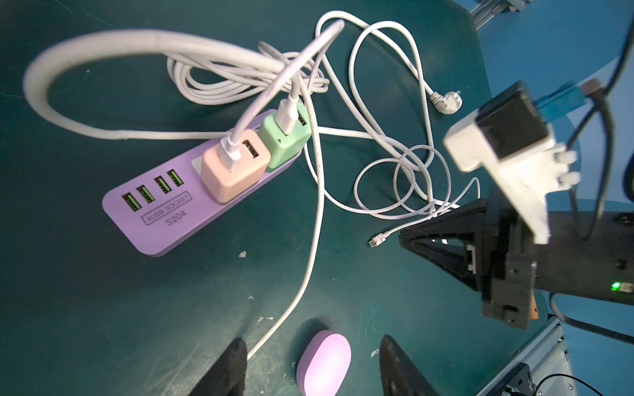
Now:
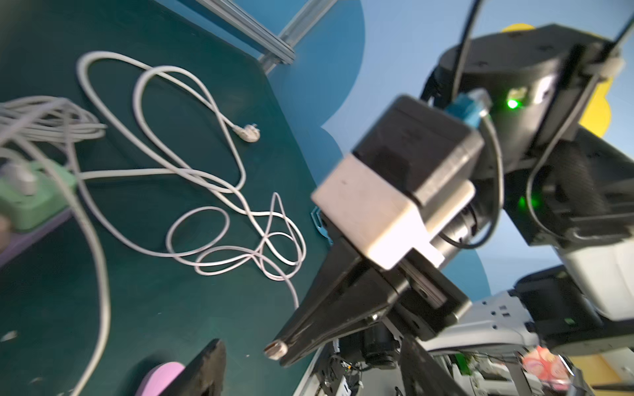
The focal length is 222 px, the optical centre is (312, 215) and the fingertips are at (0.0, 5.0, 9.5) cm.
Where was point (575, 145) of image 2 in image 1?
out of view
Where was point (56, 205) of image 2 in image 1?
[296, 148]
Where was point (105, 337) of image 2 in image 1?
[305, 287]
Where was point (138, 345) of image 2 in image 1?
[314, 301]
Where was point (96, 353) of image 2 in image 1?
[297, 299]
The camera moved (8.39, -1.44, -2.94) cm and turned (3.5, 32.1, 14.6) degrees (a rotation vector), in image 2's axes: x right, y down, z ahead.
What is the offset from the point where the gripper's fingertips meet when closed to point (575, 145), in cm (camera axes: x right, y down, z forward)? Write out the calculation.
In image 1: out of view, so can't triangulate
Depth ≈ 12.2 cm
Right of the camera ≈ 14.5 cm
Down from the camera ≈ -3.7 cm
Offset = (right, down, depth) − fingertips = (14.5, -3.7, 12.2) − (0.0, 5.0, 9.5) = (14.5, -8.7, 2.7) cm
Between the fingers? no
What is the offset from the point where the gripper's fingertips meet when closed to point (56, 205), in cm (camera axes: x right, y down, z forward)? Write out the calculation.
In image 1: (296, 148)
Lens distortion: small
Without the rotation = (296, 148) rotated by (-3.5, -32.1, -14.6) degrees = (132, 174)
Parallax in x = 132 − 56 = 76 px
Pixels from centre = 132 − 312 = -180 px
Depth = (focal length × move right − pixels from centre × move ahead) / parallax = (222 × 8.39 − (-180) × (-2.94)) / 76 = (1862.58 − 529.2) / 76 = 1333.38 / 76 = 17.5 cm
Right of the camera = (x − centre x) × depth / focal length = (56 − 312) × 17.5 / 222 = -20.2 cm
Down from the camera = (y − centre y) × depth / focal length = (205 − 215) × 17.5 / 222 = -0.8 cm
Offset = (right, down, depth) − fingertips = (-20.2, -0.8, 17.5) − (0.0, 5.0, 9.5) = (-20.2, -5.8, 8.0) cm
Between the fingers? no
